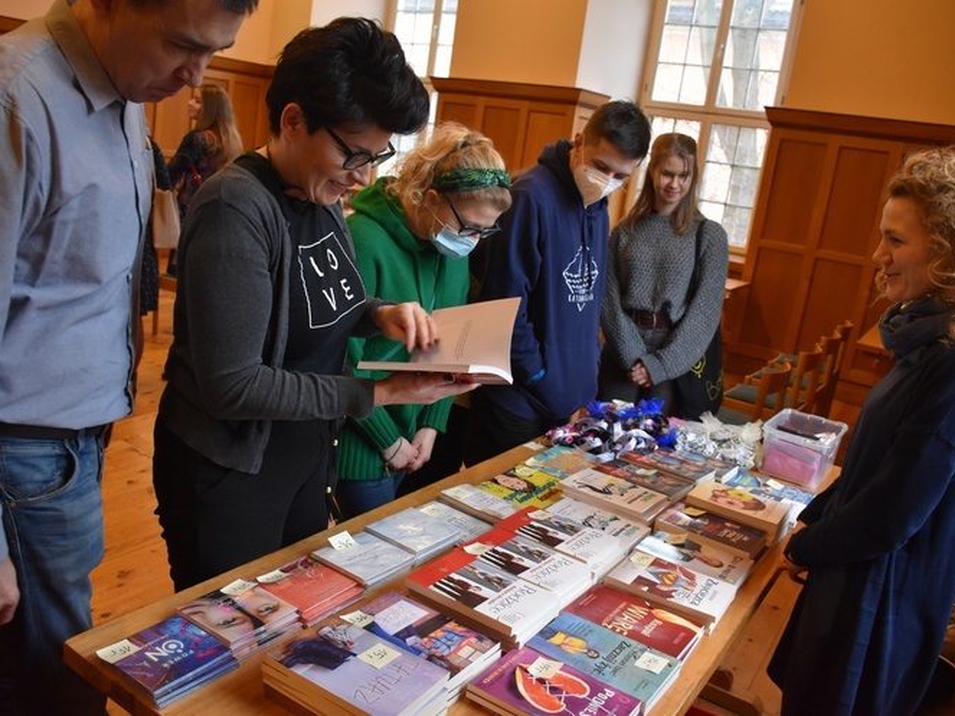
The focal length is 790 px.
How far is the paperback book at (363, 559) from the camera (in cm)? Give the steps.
Endpoints: (312, 553), (414, 558)
Actual size ≈ 18.3 cm
Apparent size = √((414 − 312)² + (558 − 553)²) = 102 px
Depth = focal length × actual size ÷ apparent size = 790 × 18.3 ÷ 102 = 141.7 cm
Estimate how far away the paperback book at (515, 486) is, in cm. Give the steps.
Endpoints: (480, 484), (560, 496)
Actual size ≈ 18.8 cm
Apparent size = √((560 − 480)² + (496 − 484)²) = 81 px
Depth = focal length × actual size ÷ apparent size = 790 × 18.8 ÷ 81 = 183.4 cm
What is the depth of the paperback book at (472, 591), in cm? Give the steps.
Endpoints: (427, 563), (543, 626)
Actual size ≈ 21.7 cm
Apparent size = √((543 − 427)² + (626 − 563)²) = 132 px
Depth = focal length × actual size ÷ apparent size = 790 × 21.7 ÷ 132 = 129.9 cm
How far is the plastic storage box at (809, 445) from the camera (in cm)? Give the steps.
Endpoints: (762, 427), (836, 453)
Actual size ≈ 21.6 cm
Apparent size = √((836 − 762)² + (453 − 427)²) = 78 px
Depth = focal length × actual size ÷ apparent size = 790 × 21.6 ÷ 78 = 218.8 cm
